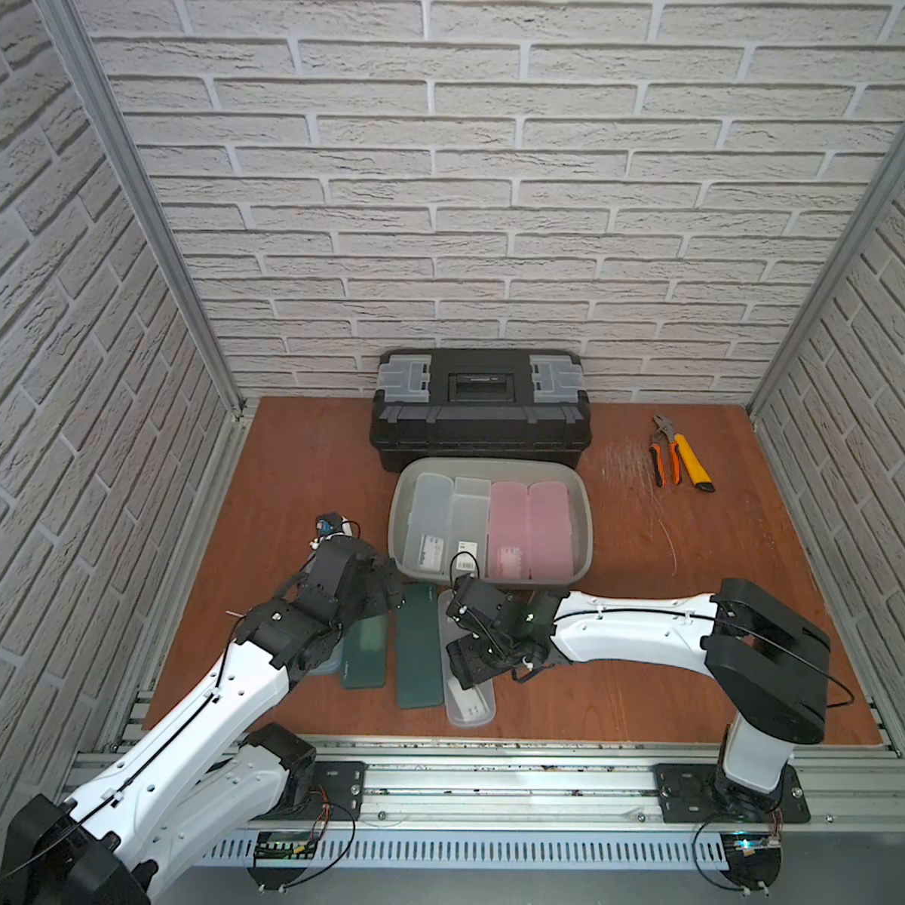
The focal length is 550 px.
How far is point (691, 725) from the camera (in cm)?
82.1
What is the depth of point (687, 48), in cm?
74.8
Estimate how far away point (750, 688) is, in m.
0.451
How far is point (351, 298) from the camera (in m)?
1.068
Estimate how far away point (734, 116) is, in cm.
81.5
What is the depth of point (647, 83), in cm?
78.3
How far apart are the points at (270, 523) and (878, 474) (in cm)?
106.8
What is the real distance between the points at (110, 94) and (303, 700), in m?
0.935
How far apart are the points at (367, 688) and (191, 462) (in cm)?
59.0
